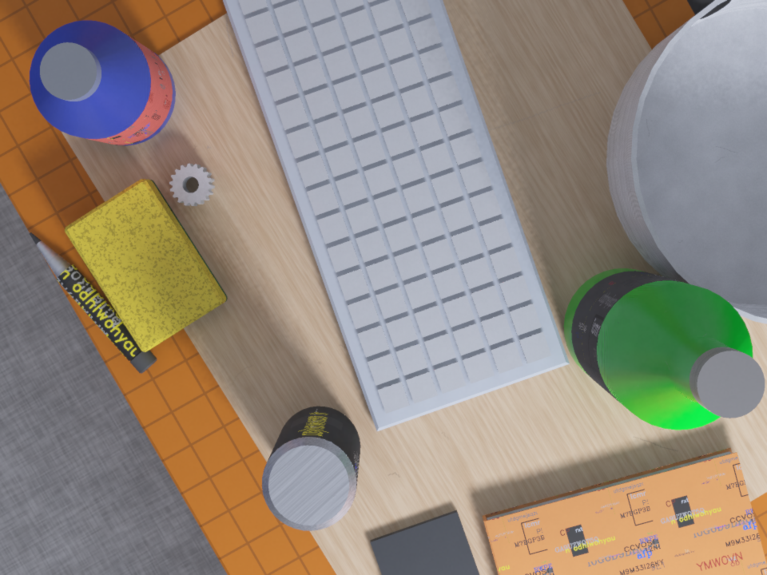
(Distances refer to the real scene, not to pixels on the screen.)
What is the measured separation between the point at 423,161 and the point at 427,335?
0.359 ft

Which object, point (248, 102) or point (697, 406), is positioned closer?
point (697, 406)

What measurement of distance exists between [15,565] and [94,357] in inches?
10.56

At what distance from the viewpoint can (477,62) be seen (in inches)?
37.31

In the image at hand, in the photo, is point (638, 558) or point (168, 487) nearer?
point (638, 558)

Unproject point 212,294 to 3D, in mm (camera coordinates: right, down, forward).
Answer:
(-106, 4, 924)

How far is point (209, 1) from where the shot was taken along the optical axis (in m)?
0.948

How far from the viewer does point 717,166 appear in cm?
94.7

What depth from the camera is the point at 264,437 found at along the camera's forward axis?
96.2cm

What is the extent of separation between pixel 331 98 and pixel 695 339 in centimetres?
31.9

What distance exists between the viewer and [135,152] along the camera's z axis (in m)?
0.951

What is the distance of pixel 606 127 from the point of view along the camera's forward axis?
0.950 meters

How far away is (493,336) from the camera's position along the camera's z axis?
3.086 feet

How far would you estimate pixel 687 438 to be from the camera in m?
0.961

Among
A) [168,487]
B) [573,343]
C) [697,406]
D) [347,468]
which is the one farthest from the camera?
[168,487]

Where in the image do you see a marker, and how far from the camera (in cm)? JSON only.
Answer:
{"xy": [96, 307], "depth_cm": 94.5}

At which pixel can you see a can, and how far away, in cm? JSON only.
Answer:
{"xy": [312, 469], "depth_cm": 82.8}

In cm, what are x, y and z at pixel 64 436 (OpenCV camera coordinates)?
(-37.9, 17.7, 176.8)

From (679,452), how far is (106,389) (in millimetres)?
956
